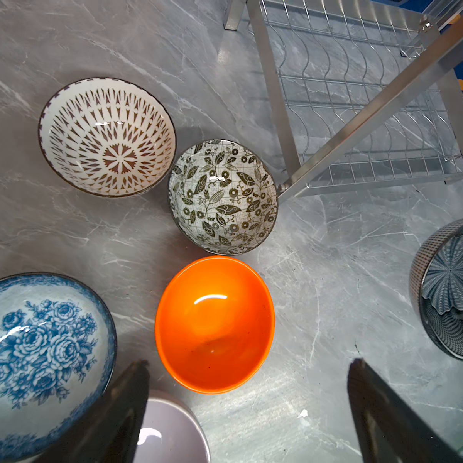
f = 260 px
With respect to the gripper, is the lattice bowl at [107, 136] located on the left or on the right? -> Left.
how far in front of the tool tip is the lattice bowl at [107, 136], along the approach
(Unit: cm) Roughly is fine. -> Approx. 23 cm.
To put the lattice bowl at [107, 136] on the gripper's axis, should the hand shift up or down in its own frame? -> Up.
